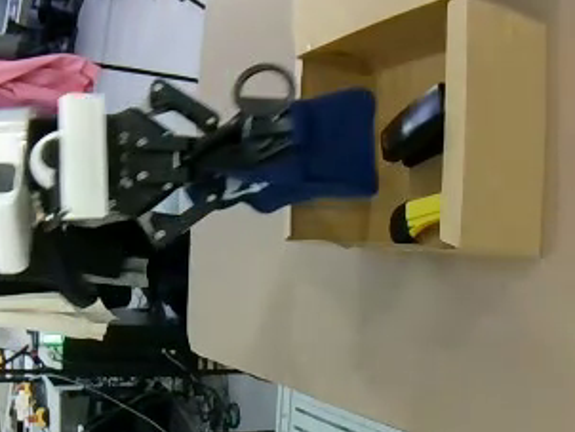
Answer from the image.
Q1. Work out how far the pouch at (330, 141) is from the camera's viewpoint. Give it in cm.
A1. 47.1cm

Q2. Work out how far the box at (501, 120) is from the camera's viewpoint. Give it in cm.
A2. 46.8cm

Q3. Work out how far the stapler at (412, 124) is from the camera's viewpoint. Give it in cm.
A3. 57.0cm

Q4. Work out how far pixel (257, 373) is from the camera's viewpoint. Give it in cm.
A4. 87.1cm

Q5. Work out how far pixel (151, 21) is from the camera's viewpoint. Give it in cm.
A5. 451.0cm

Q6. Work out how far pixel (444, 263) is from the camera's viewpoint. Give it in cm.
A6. 58.4cm

